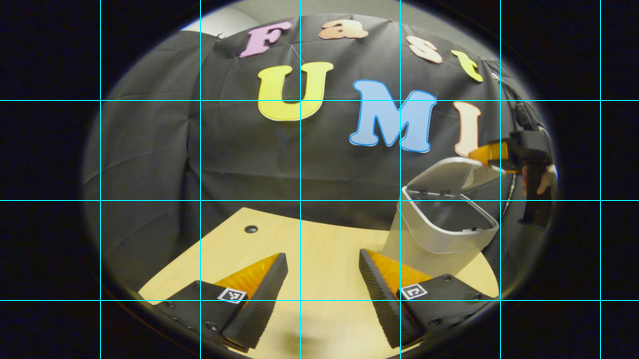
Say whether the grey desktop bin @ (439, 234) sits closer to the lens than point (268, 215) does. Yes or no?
Yes.

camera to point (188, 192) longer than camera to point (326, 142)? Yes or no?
Yes.

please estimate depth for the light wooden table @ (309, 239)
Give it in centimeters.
85.7

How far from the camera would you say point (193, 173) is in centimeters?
106.0

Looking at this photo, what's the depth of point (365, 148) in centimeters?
88.0

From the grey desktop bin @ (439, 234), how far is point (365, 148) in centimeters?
71.0

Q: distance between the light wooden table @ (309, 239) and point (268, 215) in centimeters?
40.7

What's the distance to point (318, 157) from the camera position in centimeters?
94.2

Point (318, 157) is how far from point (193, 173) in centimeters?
107.9

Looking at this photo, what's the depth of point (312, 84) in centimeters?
79.9

